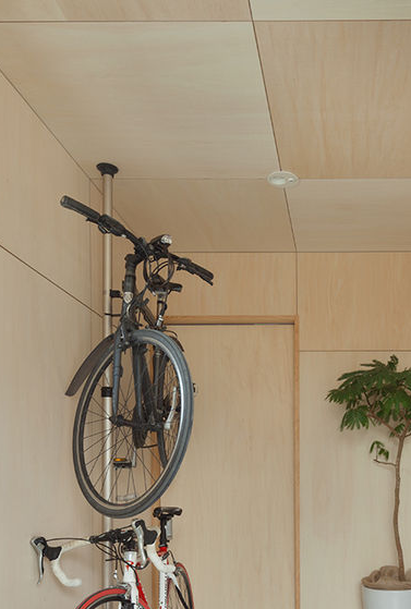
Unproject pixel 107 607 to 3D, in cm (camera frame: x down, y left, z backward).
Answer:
(144, 47, -404)

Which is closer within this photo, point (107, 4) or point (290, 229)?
point (107, 4)

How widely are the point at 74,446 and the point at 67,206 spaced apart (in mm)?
1036

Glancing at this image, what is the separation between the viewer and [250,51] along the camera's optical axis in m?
2.82

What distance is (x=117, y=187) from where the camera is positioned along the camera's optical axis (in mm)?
4143

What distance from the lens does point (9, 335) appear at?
294 cm

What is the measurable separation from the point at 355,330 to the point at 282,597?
1.62 metres

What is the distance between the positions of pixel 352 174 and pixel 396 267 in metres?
1.37

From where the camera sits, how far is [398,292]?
511 cm

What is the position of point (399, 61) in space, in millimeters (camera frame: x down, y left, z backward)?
(-788, -634, -2878)

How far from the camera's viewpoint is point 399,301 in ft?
16.7

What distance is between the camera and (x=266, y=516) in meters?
4.96

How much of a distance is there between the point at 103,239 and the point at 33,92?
1114mm

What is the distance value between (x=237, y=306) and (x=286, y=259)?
1.34ft

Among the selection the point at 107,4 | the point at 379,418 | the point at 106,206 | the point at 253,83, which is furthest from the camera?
the point at 379,418

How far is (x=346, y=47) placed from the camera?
9.17ft

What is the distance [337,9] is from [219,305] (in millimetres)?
2689

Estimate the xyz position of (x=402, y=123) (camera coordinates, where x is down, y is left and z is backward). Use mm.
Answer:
(-690, -757, -3364)

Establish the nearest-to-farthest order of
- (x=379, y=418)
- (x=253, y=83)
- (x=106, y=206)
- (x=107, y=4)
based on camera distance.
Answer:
(x=107, y=4) < (x=253, y=83) < (x=106, y=206) < (x=379, y=418)

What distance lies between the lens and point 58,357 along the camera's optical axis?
345 centimetres

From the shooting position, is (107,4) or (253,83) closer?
(107,4)

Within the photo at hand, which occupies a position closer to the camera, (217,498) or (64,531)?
(64,531)

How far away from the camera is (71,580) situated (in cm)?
319
